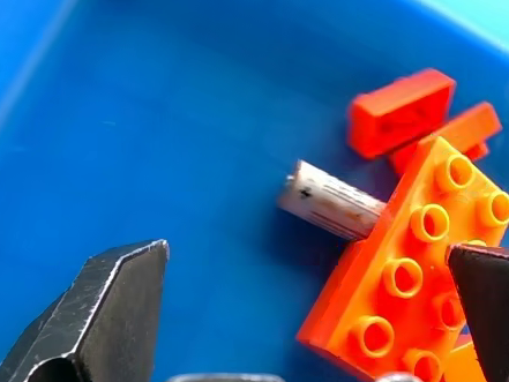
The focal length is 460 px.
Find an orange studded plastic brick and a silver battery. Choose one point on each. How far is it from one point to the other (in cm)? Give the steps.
Orange studded plastic brick: at (387, 315), depth ≈ 12.3 cm
Silver battery: at (314, 195), depth ≈ 13.0 cm
Gap across the image ≈ 3.8 cm
Depth gap = 13.0 − 12.3 = 0.7 cm
Total distance = √(gap across the image² + depth gap²) = √(3.8² + 0.7²) = 3.9 cm
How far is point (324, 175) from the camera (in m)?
0.132
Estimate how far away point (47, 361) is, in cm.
5.8
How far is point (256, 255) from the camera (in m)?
0.142
